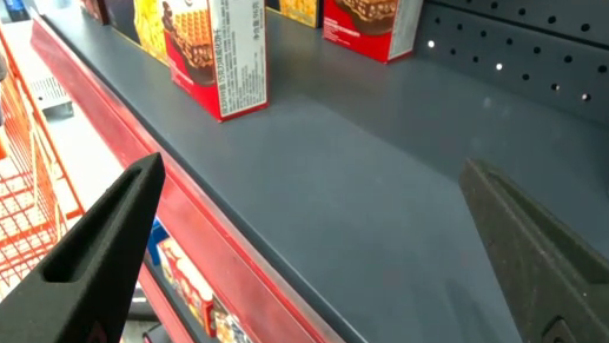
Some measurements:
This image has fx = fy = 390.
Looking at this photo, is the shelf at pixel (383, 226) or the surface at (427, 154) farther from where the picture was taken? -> the surface at (427, 154)
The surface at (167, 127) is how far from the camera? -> 25.7 centimeters
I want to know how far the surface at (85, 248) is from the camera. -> 8.2 centimeters
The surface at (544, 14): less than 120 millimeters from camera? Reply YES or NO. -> NO
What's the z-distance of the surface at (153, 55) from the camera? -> 34.3 centimeters
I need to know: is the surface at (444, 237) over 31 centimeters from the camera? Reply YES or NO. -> NO
